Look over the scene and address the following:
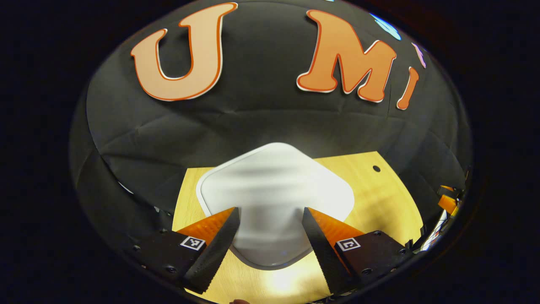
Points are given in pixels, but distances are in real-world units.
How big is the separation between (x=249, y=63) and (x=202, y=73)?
111 mm

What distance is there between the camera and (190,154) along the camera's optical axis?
0.485 meters

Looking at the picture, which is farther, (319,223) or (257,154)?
(257,154)

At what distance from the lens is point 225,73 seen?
0.243 m

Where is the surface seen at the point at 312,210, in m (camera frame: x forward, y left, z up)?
(0.139, -0.050, -0.071)

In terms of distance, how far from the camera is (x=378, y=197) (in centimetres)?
45.2

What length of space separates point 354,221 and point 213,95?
2.177 feet

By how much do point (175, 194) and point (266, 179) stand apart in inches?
26.91

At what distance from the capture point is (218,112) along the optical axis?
1.096 feet

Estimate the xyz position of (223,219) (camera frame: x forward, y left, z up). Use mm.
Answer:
(114, 45, -71)

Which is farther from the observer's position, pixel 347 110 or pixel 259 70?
pixel 347 110

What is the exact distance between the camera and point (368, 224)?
0.362 meters

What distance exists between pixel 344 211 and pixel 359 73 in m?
0.400

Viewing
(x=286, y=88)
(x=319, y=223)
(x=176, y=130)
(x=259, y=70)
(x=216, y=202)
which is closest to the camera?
(x=319, y=223)

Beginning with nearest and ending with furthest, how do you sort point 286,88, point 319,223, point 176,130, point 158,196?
point 319,223 < point 286,88 < point 176,130 < point 158,196

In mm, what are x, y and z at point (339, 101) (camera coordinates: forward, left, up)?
(345, -217, 191)

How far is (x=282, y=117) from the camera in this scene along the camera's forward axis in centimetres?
37.8

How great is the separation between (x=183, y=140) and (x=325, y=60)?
519 mm

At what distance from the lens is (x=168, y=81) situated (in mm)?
217

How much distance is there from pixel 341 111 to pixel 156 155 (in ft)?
2.319

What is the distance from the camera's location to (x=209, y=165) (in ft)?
1.855

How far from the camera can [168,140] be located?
38.0 cm

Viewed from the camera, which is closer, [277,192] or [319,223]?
[319,223]
